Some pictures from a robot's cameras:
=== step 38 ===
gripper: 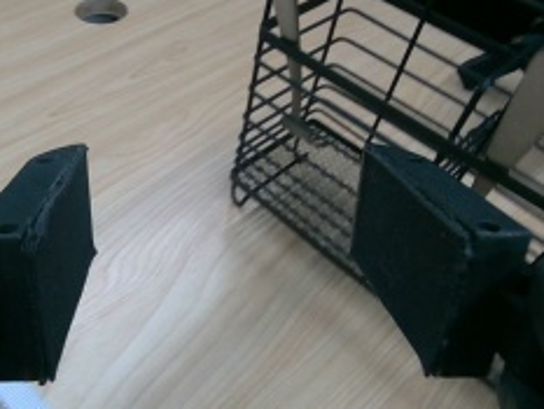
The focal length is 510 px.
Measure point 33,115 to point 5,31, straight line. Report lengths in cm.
~12.2 cm
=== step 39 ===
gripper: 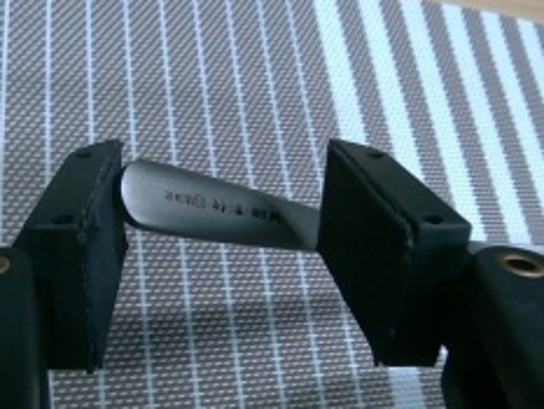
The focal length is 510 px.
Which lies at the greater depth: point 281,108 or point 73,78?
point 281,108
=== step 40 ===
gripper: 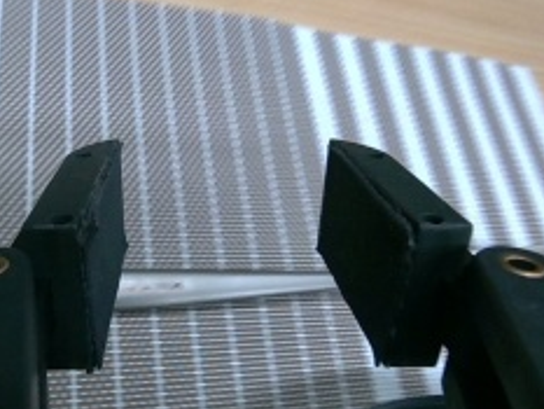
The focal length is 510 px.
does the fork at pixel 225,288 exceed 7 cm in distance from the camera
yes
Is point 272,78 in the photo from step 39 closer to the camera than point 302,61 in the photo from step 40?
yes
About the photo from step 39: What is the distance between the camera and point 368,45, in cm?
~20.7 cm
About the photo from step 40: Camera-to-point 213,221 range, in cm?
~17.6 cm
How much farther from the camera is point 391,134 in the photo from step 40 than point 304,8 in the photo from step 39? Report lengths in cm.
3.5 cm
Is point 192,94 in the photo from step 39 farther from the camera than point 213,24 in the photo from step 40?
no
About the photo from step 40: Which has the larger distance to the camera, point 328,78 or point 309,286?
point 328,78
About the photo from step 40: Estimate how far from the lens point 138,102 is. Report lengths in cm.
~18.2 cm
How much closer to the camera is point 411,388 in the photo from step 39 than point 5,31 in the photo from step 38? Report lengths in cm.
24.8 cm
